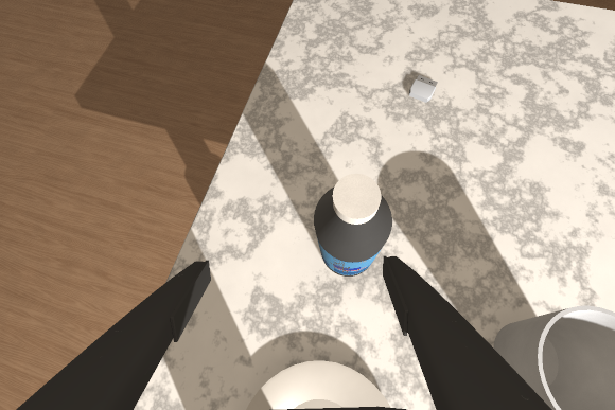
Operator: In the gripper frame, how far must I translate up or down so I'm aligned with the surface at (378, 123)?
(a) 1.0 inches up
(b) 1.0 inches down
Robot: a
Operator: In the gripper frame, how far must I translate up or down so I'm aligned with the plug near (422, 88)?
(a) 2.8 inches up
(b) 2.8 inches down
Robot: a
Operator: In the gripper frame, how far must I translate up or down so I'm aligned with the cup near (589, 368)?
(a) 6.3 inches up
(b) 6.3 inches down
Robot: b
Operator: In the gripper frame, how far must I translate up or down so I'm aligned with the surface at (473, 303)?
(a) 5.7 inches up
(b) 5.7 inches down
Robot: b
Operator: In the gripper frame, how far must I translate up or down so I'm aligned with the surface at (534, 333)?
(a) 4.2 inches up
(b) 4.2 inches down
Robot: b
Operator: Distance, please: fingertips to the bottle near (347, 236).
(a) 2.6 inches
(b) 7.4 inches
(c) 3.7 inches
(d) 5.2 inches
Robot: c
